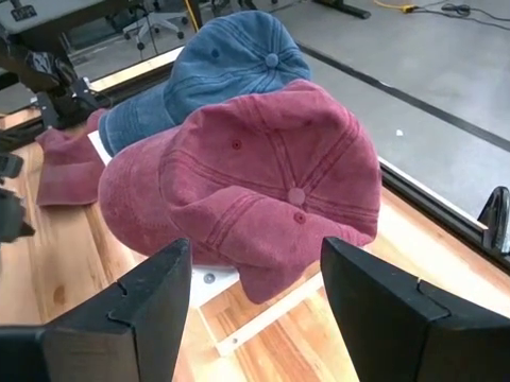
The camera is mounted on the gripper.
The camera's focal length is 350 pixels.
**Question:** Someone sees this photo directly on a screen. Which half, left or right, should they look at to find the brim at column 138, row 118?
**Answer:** Left

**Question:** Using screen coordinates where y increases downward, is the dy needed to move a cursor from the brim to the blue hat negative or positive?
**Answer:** Negative

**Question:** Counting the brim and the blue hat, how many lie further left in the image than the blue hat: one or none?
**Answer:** One

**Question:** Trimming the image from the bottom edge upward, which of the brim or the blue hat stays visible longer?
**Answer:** The blue hat

